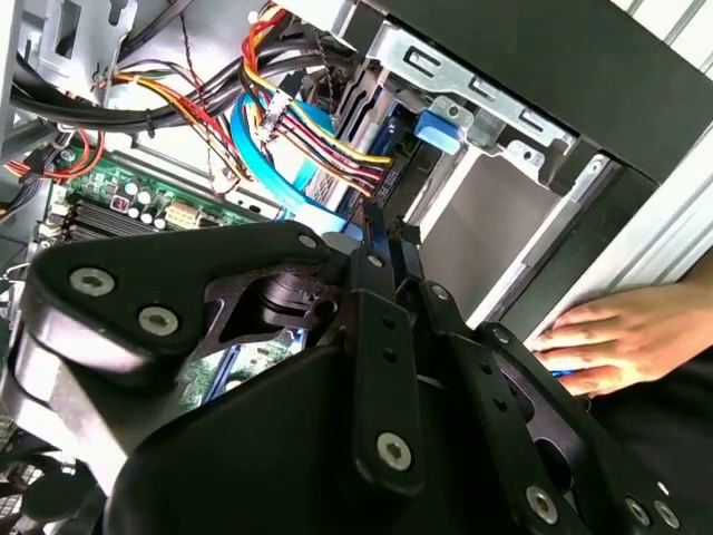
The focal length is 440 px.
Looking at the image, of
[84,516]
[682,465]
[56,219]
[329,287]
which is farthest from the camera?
[682,465]

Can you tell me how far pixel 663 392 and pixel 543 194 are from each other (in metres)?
0.44

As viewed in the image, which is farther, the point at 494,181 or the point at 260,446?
the point at 494,181

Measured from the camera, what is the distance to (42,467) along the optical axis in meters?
0.33

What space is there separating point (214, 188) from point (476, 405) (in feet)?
0.91

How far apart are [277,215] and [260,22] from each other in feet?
0.58

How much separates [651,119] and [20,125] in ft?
0.98

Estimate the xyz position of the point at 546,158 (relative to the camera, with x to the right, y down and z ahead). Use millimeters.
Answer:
(76, -42, 174)

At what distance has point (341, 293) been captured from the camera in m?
0.11

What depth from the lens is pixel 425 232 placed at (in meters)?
0.19

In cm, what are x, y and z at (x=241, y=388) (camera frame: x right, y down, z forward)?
(-1.9, 2.0, 7.2)

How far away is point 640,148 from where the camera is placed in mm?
161

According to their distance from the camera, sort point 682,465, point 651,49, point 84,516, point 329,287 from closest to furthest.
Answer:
point 329,287
point 651,49
point 84,516
point 682,465

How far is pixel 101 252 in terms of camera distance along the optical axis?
0.07m

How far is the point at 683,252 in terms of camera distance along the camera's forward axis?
0.41 meters

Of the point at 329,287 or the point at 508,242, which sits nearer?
the point at 329,287

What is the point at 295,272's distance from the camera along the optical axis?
106 millimetres

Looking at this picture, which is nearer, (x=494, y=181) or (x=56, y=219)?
(x=494, y=181)

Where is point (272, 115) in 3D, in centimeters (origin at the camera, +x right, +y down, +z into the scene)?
(-2.9, -5.3, 15.4)

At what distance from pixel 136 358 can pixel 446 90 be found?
12.8 centimetres

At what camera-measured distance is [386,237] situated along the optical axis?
142 millimetres

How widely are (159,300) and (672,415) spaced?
600 mm

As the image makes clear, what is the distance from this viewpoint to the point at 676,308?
1.336 feet
